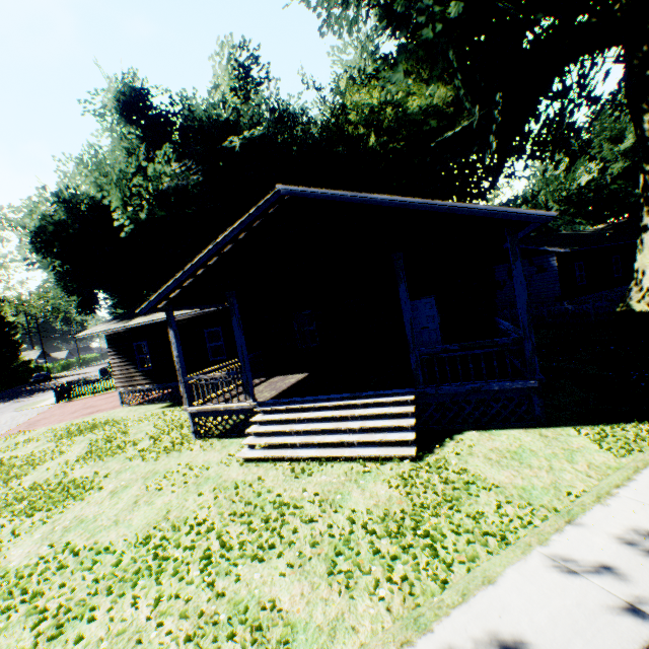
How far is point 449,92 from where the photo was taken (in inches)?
715

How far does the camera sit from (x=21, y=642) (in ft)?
13.4

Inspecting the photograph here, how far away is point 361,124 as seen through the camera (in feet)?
69.4

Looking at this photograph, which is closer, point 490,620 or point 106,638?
point 490,620

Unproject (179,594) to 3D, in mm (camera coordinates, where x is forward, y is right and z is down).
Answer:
(4387, -1953, 3653)

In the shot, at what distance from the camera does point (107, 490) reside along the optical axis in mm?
8086

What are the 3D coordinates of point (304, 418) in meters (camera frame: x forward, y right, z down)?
(8.68, -0.53, 2.51)

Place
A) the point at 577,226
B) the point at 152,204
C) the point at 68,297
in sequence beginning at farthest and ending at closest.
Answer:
1. the point at 577,226
2. the point at 68,297
3. the point at 152,204

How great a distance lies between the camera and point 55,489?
8680 mm

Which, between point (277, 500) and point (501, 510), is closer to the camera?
point (501, 510)

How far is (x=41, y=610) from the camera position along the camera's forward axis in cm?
449

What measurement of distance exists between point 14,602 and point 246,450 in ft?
15.0

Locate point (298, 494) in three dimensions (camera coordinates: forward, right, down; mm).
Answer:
(6312, -503, 3304)

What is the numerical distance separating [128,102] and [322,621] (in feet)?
89.9

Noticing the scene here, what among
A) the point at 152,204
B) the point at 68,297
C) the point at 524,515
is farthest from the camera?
the point at 68,297

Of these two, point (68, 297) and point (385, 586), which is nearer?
point (385, 586)

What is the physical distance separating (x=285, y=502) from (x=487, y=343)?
18.1 ft

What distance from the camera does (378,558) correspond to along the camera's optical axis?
14.4 feet

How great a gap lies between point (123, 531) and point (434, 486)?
586 cm

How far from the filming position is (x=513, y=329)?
27.7 ft

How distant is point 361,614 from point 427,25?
23.5m

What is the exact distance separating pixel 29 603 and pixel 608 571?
7.56m

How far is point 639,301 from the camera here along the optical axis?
49.9 feet
